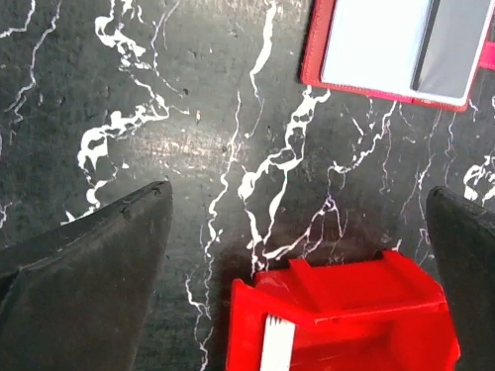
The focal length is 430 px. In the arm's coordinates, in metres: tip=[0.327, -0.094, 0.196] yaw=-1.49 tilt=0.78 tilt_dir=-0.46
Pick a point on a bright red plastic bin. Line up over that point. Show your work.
Bright red plastic bin: at (365, 309)
Going straight down, the gripper lands at: (186, 115)
Gap right in the image ≈ 0.110 m
Gap up in the image ≈ -0.145 m
Image right, in the arm's axes = (cos(yaw), sin(yaw)) = (cos(-1.49), sin(-1.49)) = (0.081, -0.997)
Image up, in the arm's axes = (-sin(yaw), cos(yaw)) = (0.997, 0.081)
Move = gap right × image right + gap up × image up = 0.110 × (0.081, -0.997) + (-0.145) × (0.997, 0.081) = (-0.136, -0.121) m
Goal = tip + move = (0.327, -0.094) + (-0.136, -0.121) = (0.191, -0.215) m
Distance to move = √((-0.136)² + (-0.121)²) = 0.182 m
Lined up before moving (within 0.02 m)? 0.182 ≥ 0.02, so no
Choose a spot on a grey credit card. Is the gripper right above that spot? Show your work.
Grey credit card: at (461, 4)
Going straight down, the gripper lands at: (186, 115)
Gap right in the image ≈ 0.234 m
Gap up in the image ≈ 0.084 m
Image right, in the arm's axes = (cos(yaw), sin(yaw)) = (cos(-1.49), sin(-1.49)) = (0.081, -0.997)
Image up, in the arm's axes = (-sin(yaw), cos(yaw)) = (0.997, 0.081)
Move = gap right × image right + gap up × image up = 0.234 × (0.081, -0.997) + 0.084 × (0.997, 0.081) = (0.103, -0.226) m
Goal = tip + move = (0.327, -0.094) + (0.103, -0.226) = (0.430, -0.320) m
Distance to move = √(0.103² + (-0.226)²) = 0.248 m
Lined up (within 0.02 m)? 0.248 ≥ 0.02, so no
